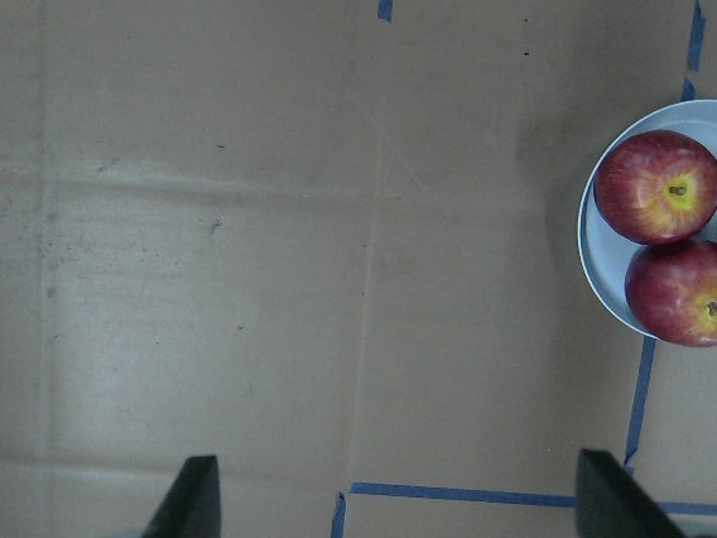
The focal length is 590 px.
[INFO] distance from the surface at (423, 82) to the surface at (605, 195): 15.5 centimetres
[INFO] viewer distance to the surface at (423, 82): 44.0 centimetres
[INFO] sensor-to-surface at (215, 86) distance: 43.4 centimetres
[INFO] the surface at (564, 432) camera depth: 48.9 centimetres
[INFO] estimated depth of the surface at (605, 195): 41.3 centimetres
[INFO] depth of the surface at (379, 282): 46.3 centimetres
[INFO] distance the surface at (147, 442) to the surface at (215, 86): 28.7 centimetres
